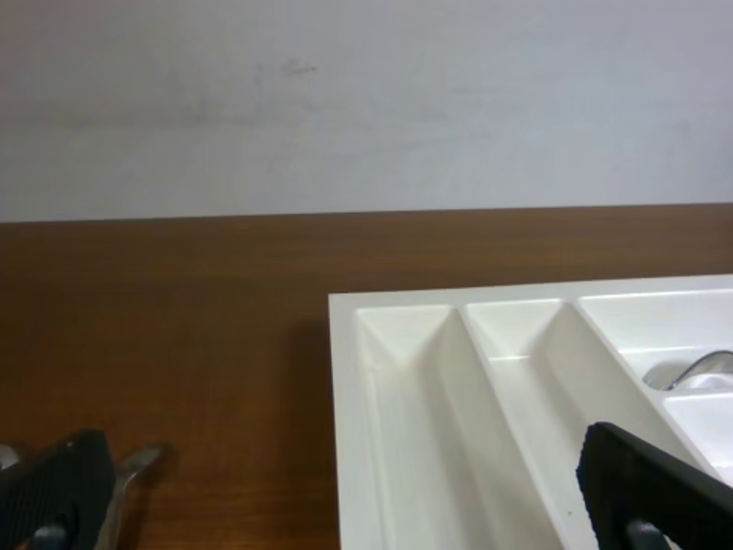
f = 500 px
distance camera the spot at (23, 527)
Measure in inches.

2.7 in

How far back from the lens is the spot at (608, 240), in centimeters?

54.9 cm

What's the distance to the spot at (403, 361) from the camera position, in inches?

14.2 in

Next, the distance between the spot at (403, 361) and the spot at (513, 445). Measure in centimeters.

11.9 cm

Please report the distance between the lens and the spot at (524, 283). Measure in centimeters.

47.2 cm

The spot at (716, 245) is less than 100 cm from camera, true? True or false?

true

